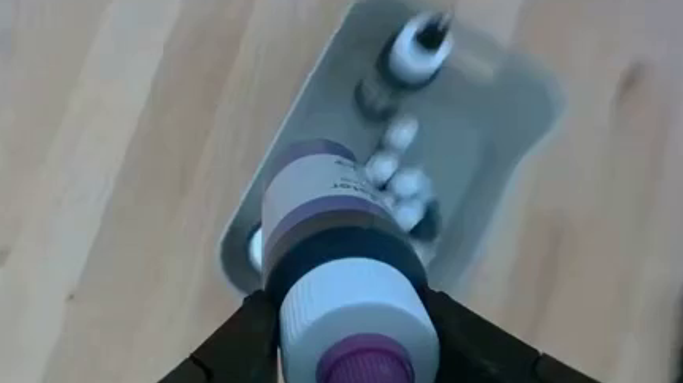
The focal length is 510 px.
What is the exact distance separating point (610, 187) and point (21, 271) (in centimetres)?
42.7

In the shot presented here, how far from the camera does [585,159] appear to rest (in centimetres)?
41.3

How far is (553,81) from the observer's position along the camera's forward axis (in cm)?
42.0

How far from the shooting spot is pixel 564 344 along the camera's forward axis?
38.1cm

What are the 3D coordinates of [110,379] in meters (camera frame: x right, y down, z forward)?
(-0.147, 0.119, 0.307)

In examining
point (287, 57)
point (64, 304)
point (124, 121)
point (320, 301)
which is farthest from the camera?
point (287, 57)

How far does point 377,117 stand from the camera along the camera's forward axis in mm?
381

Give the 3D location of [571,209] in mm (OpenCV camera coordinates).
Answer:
(172, 14, 403)

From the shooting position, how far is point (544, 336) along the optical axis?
1.243ft

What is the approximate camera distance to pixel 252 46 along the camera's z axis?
0.37 meters

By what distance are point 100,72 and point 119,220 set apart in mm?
105

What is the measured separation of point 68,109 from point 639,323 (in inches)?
17.30

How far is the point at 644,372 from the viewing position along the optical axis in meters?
0.39

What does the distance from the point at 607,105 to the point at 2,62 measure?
1.470 feet

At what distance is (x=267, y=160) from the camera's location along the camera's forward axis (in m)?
0.36

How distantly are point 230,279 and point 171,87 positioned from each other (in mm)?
139

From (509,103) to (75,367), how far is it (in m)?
0.35

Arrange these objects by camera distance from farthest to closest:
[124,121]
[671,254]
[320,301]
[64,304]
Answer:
[671,254], [124,121], [64,304], [320,301]

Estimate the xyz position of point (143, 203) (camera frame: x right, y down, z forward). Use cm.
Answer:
(-13.3, 0.8, 33.2)

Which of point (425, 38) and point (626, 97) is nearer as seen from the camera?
point (425, 38)

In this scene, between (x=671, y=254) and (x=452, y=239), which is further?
(x=671, y=254)

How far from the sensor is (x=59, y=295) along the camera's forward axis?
310mm
